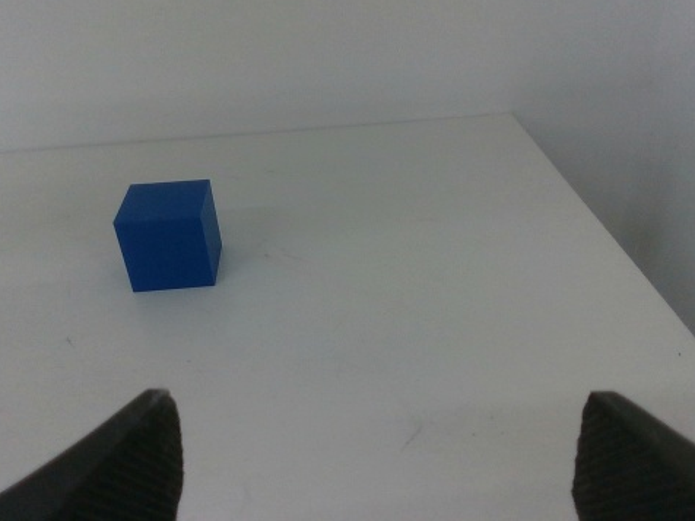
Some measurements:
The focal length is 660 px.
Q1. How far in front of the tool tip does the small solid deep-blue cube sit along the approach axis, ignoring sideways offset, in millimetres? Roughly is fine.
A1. 269 millimetres

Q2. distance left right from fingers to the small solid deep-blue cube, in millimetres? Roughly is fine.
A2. left 112 millimetres

